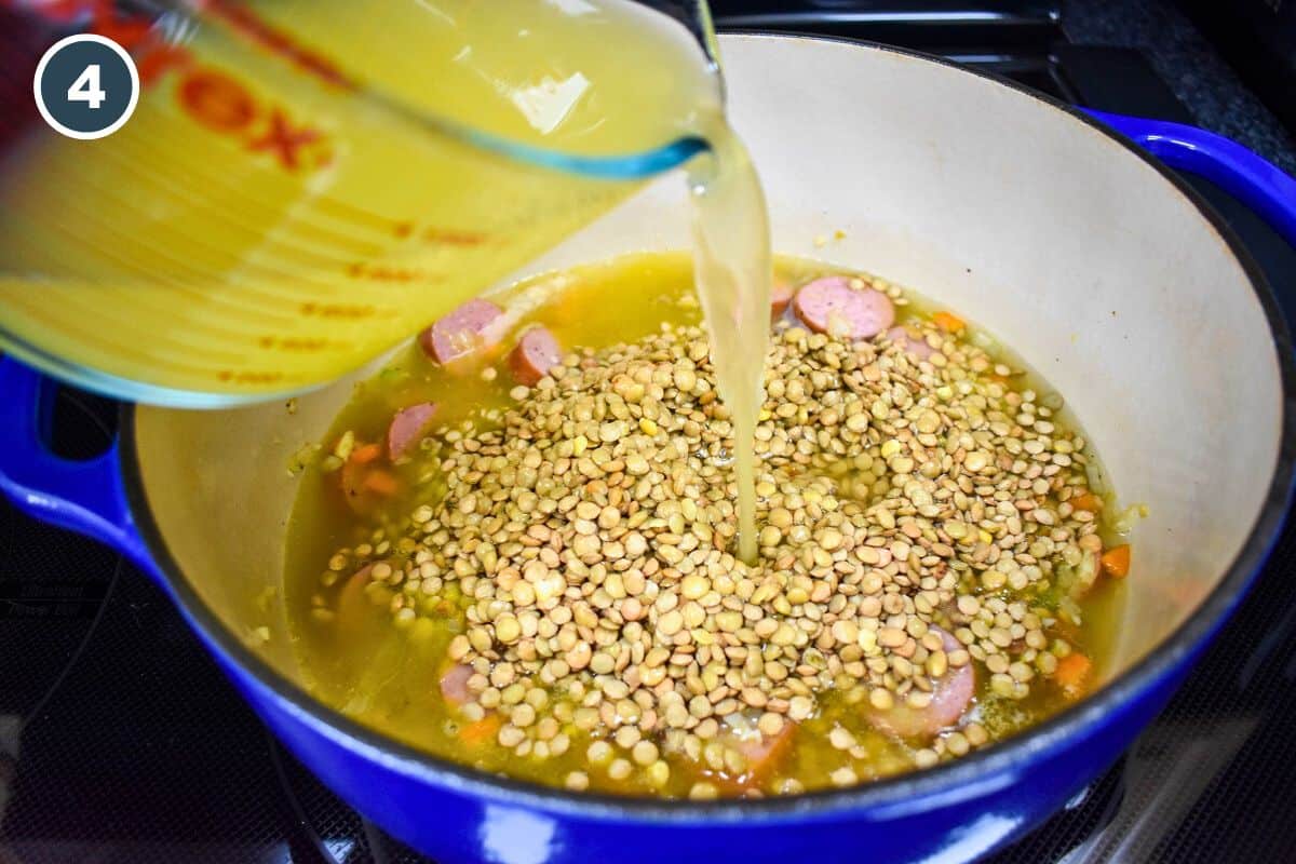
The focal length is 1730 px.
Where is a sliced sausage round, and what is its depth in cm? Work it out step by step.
Location: (940, 703)
Edge pixels: (896, 734), (971, 664)
Apparent size = sqrt((971 - 896)^2 + (734 - 664)^2) = 103 px
True size: about 2.3 cm
Distance = focal length * true size / apparent size = 1730 * 2.3 / 103 = 38.6 cm
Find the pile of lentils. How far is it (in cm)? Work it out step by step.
Location: (667, 578)
Edge pixels: (336, 567), (1093, 515)
Apparent size = sqrt((1093 - 336)^2 + (567 - 515)^2) = 759 px
True size: about 18.3 cm
Distance = focal length * true size / apparent size = 1730 * 18.3 / 759 = 41.7 cm
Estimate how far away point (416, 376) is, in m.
0.484
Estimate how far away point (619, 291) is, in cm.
51.1
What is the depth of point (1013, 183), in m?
0.459
